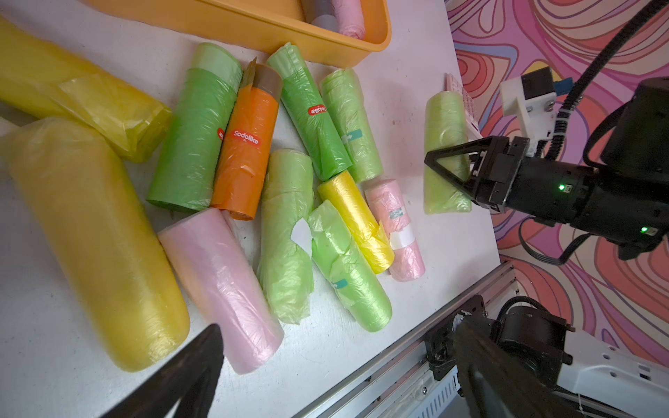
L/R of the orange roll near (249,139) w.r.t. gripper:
Left
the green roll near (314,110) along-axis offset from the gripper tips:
0.23 m
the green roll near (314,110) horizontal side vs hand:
Left
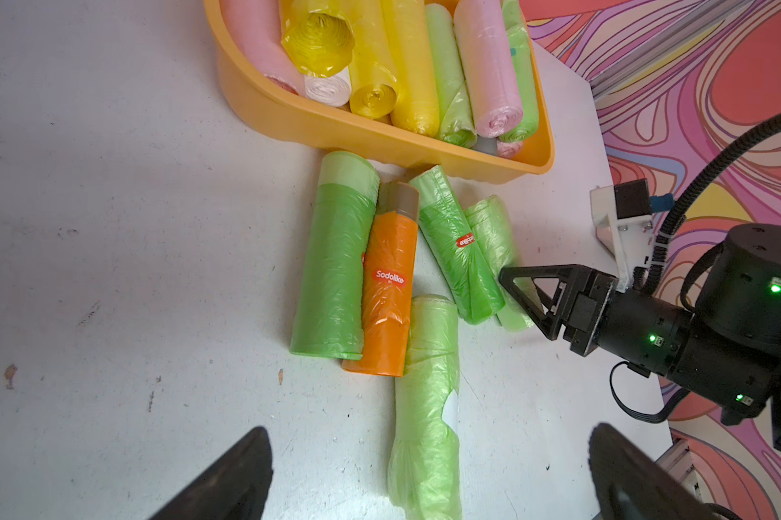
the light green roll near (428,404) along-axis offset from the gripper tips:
0.11 m
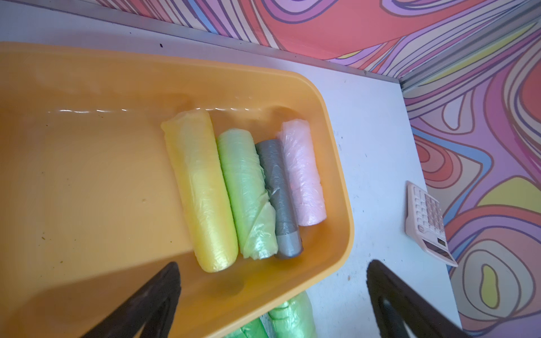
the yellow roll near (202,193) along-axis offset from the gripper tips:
0.10 m
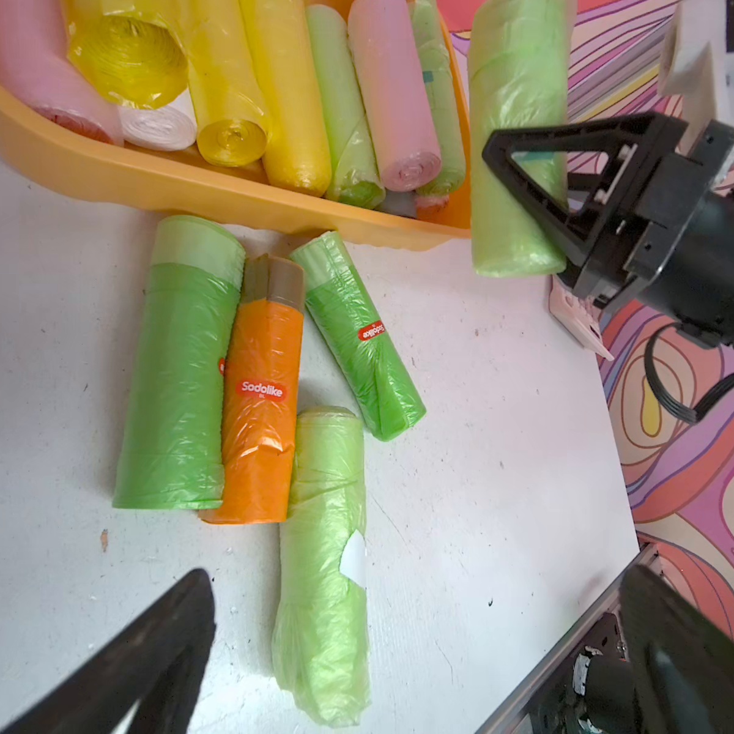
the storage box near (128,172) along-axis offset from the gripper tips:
0.14 m
